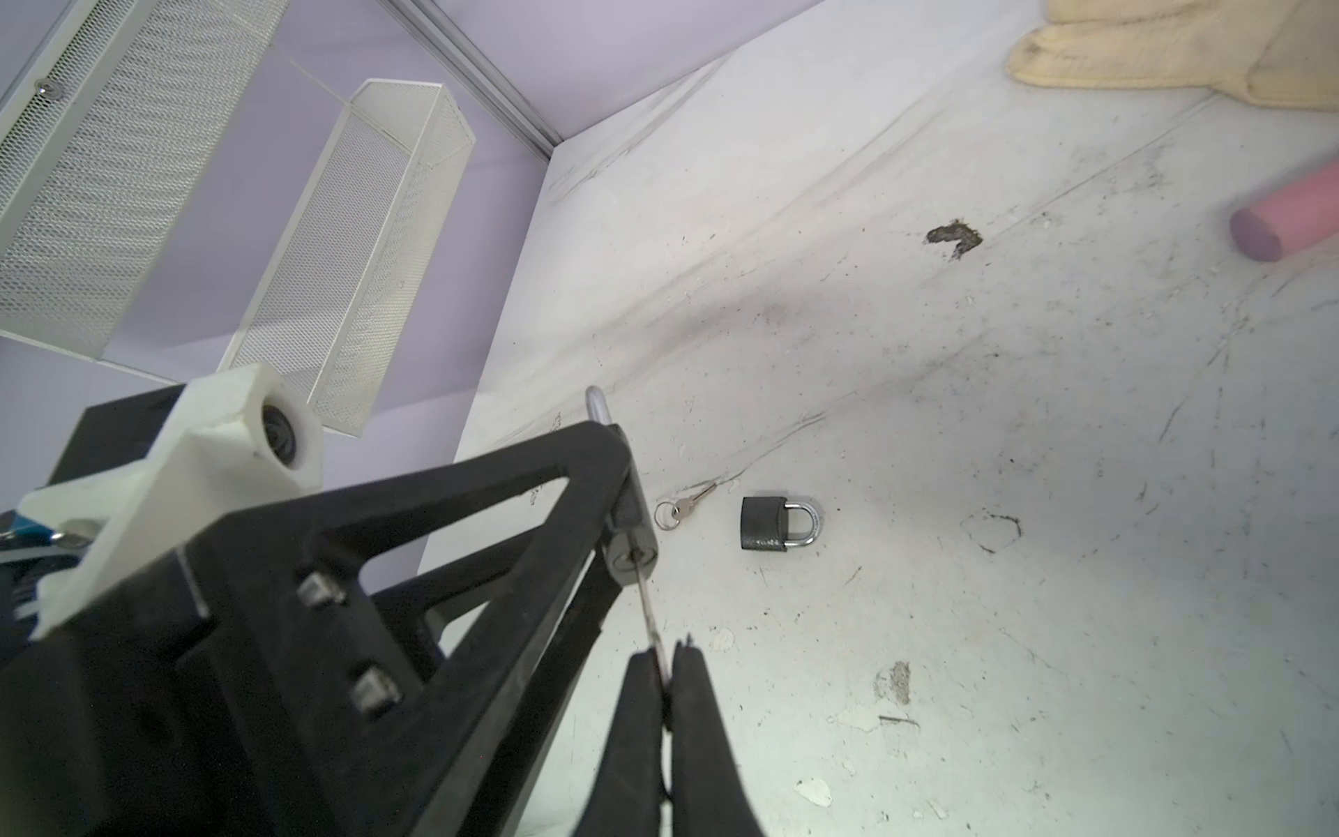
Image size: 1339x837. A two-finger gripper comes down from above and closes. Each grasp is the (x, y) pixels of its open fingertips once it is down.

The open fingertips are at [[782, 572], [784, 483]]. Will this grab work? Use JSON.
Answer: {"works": true}

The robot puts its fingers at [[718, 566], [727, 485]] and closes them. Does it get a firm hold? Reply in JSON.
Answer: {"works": false, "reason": "misses"}

